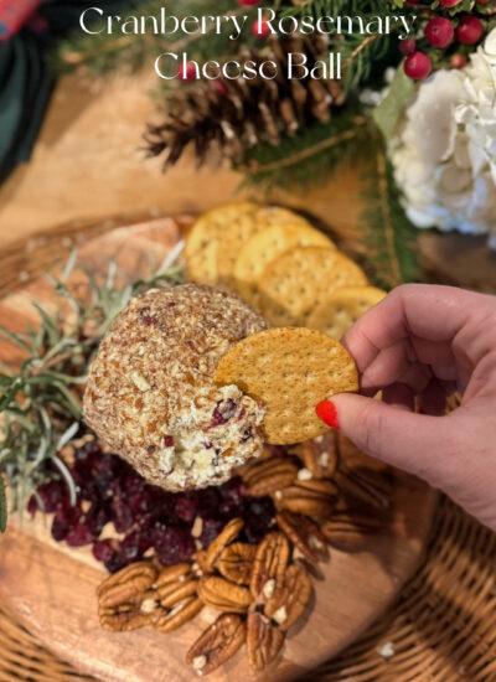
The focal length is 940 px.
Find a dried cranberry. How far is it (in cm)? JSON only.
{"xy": [175, 544], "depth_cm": 44.7}
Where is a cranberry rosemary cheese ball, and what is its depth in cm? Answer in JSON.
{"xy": [174, 388], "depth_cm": 39.4}
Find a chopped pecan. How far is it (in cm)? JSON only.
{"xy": [290, 598], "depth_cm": 43.9}
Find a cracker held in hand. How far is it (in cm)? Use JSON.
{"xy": [289, 378], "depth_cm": 39.8}
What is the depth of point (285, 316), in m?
0.484
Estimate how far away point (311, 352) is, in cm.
38.9
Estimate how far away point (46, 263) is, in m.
0.532
